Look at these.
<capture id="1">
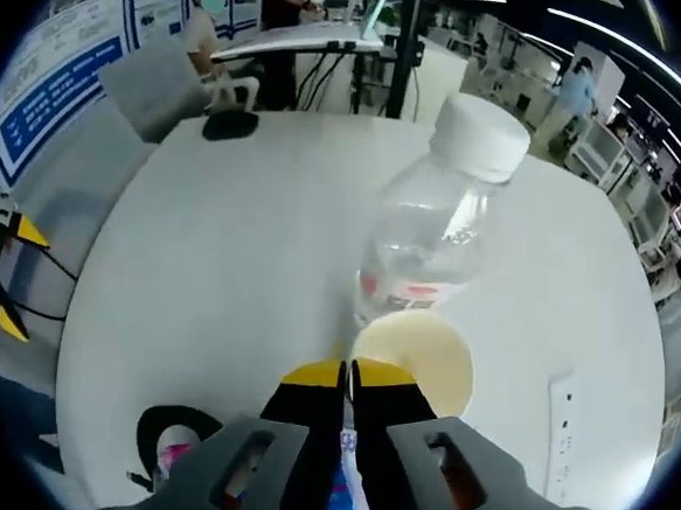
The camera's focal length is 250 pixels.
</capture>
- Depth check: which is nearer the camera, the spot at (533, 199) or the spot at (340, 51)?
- Out of the spot at (533, 199) and the spot at (340, 51), closest to the camera is the spot at (340, 51).
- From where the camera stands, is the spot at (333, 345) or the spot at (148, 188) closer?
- Looking at the spot at (333, 345) and the spot at (148, 188), what sits nearer the lens is the spot at (333, 345).
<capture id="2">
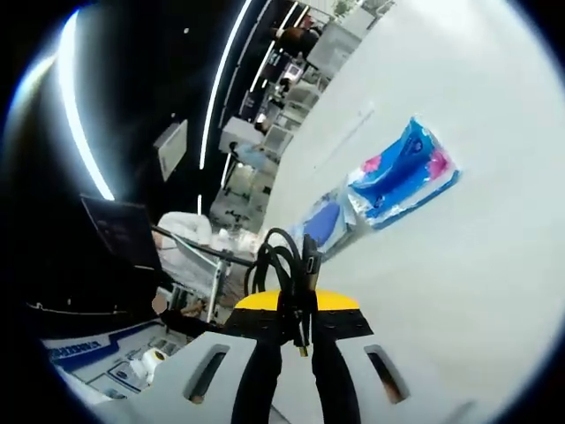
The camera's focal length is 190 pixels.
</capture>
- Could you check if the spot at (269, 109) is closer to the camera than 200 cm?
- no
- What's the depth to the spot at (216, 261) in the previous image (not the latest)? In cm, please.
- The spot at (216, 261) in the previous image (not the latest) sits 22.2 cm from the camera.
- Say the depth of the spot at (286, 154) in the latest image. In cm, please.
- The camera depth at the spot at (286, 154) in the latest image is 111.4 cm.
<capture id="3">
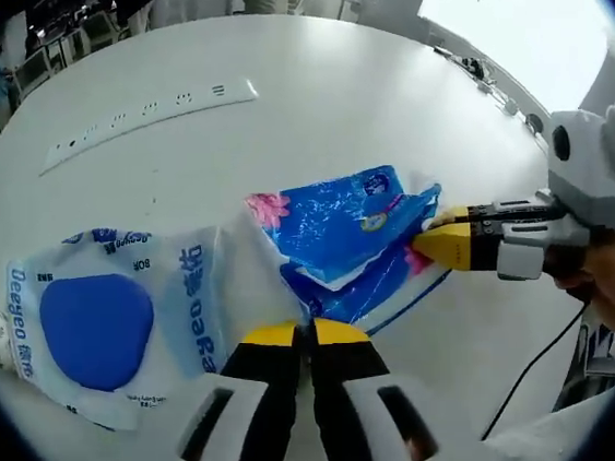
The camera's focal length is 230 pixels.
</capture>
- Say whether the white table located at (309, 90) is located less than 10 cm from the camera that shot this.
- no
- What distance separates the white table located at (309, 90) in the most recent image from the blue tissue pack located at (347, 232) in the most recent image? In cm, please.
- The actual distance between the white table located at (309, 90) in the most recent image and the blue tissue pack located at (347, 232) in the most recent image is close to 20.0 cm.
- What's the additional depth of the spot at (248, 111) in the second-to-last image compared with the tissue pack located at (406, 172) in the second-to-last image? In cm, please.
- The offset in depth of the spot at (248, 111) in the second-to-last image relative to the tissue pack located at (406, 172) in the second-to-last image is 319.4 cm.
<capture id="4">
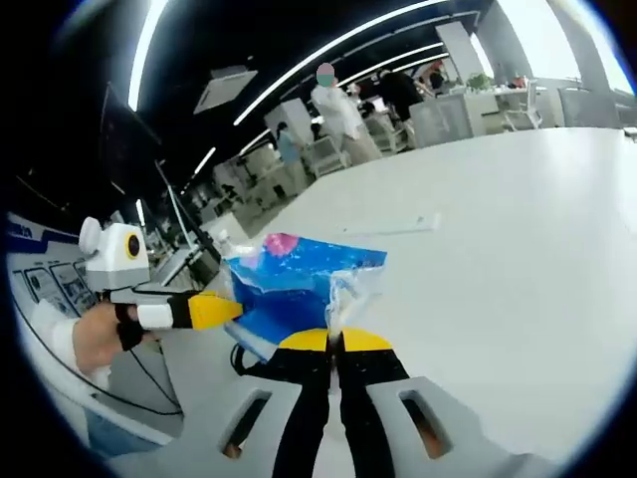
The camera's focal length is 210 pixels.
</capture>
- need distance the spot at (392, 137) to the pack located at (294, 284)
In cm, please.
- The real-world distance between the spot at (392, 137) and the pack located at (294, 284) is approximately 278.9 cm.
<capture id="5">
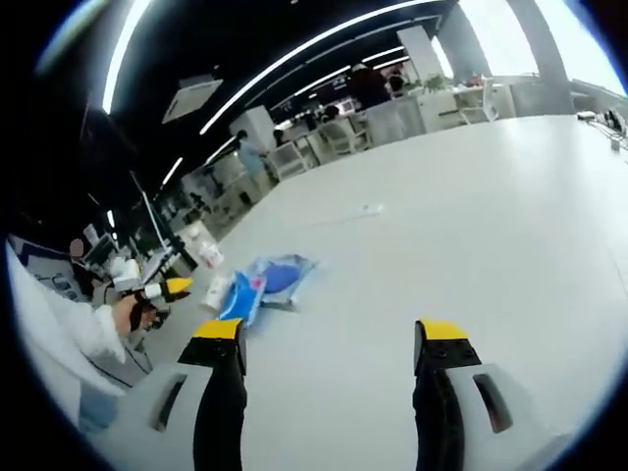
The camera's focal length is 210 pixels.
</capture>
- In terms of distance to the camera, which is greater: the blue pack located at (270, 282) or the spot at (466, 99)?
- Comparing how far the blue pack located at (270, 282) and the spot at (466, 99) are from the camera, the farther is the spot at (466, 99).
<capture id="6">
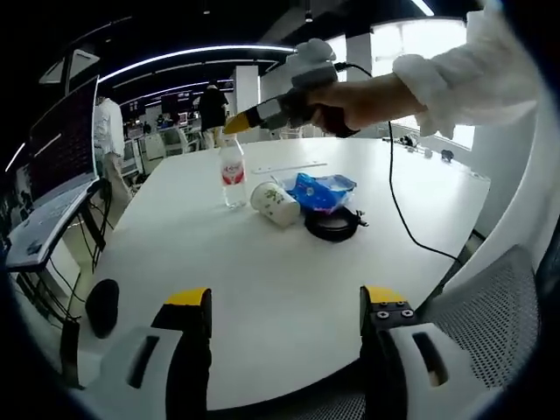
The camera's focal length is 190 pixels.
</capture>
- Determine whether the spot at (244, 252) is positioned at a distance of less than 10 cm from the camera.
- no
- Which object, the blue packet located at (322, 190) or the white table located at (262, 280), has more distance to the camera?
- Seen from the camera, of the blue packet located at (322, 190) and the white table located at (262, 280) the further one is the blue packet.
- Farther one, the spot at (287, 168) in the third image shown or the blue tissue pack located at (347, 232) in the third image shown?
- Of the spot at (287, 168) in the third image shown and the blue tissue pack located at (347, 232) in the third image shown, the one with the larger depth is the spot at (287, 168) in the third image shown.
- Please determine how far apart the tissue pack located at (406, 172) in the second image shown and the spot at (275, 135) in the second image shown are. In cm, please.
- The actual distance between the tissue pack located at (406, 172) in the second image shown and the spot at (275, 135) in the second image shown is close to 301.2 cm.
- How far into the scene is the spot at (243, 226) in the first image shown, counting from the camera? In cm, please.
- The image puts the spot at (243, 226) in the first image shown at a depth of 24.5 cm.
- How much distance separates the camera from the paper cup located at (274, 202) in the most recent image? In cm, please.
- The camera depth at the paper cup located at (274, 202) in the most recent image is 33.6 cm.
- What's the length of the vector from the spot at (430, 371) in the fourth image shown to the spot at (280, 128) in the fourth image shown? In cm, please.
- The Euclidean distance from the spot at (430, 371) in the fourth image shown to the spot at (280, 128) in the fourth image shown measures 406.1 cm.
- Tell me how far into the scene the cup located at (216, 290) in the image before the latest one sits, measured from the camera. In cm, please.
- The depth of the cup located at (216, 290) in the image before the latest one is 40.8 cm.
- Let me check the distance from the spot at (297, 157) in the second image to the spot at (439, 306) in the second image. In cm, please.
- The distance from the spot at (297, 157) in the second image to the spot at (439, 306) in the second image is 73.8 cm.
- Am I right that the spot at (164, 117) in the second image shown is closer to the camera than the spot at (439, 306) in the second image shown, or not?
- no
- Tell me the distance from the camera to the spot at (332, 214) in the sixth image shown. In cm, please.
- The spot at (332, 214) in the sixth image shown is at a depth of 37.7 cm.
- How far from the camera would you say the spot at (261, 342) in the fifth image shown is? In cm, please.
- The range from the camera to the spot at (261, 342) in the fifth image shown is 29.8 cm.
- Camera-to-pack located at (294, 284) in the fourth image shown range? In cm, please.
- From where the picture was taken, the pack located at (294, 284) in the fourth image shown is about 14.5 cm away.
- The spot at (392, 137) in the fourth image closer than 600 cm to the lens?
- yes
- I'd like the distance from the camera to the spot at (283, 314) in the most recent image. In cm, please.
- The spot at (283, 314) in the most recent image lies at roughly 19.6 cm from the camera.
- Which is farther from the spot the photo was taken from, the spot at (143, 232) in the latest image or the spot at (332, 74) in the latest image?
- Seen from the camera, of the spot at (143, 232) in the latest image and the spot at (332, 74) in the latest image the further one is the spot at (143, 232) in the latest image.
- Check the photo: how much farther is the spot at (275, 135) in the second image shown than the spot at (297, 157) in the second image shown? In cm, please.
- Along the optical axis, the spot at (275, 135) in the second image shown is offset behind the spot at (297, 157) in the second image shown by 217.0 cm.
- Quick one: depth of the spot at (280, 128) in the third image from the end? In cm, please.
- The camera sees the spot at (280, 128) in the third image from the end at a depth of 350.6 cm.
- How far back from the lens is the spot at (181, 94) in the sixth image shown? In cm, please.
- The spot at (181, 94) in the sixth image shown lies at roughly 252.6 cm from the camera.
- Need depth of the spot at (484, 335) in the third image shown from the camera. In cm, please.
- Measured from the camera, the spot at (484, 335) in the third image shown is 13.9 cm away.
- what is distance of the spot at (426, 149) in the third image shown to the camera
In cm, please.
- In camera coordinates, the spot at (426, 149) in the third image shown has a depth of 23.6 cm.
